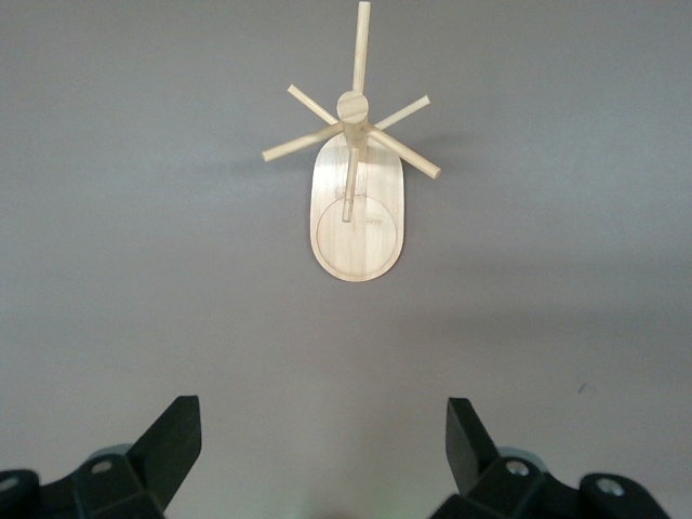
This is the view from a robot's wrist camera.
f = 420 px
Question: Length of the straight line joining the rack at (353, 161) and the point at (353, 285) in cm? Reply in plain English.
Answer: Between the rack at (353, 161) and the point at (353, 285), the distance is 22.9 cm.

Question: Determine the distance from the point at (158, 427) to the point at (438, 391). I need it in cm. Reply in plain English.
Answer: The Euclidean distance from the point at (158, 427) to the point at (438, 391) measures 58.6 cm.

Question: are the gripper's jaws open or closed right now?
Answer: open, holding nothing

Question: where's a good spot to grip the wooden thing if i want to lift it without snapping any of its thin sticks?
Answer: by the thick central post

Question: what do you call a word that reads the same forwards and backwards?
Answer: it's called a palindrome, like 'level'.

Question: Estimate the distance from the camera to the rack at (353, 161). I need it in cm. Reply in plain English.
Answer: The range from the camera to the rack at (353, 161) is 46.0 cm.

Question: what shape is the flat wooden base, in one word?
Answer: oval

